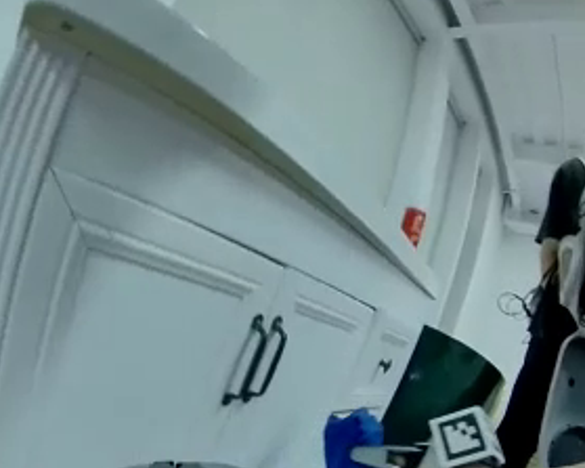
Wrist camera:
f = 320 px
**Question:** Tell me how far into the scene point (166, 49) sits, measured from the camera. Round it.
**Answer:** 22 cm

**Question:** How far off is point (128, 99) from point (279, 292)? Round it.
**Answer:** 28 cm

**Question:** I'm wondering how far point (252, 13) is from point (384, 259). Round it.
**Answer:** 103 cm

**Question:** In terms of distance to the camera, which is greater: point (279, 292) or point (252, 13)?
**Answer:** point (252, 13)

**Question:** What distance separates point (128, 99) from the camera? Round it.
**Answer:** 23 cm

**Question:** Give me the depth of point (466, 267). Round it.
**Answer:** 301 cm

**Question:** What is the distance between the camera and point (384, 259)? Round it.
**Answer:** 61 cm

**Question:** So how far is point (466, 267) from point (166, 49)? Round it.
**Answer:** 330 cm

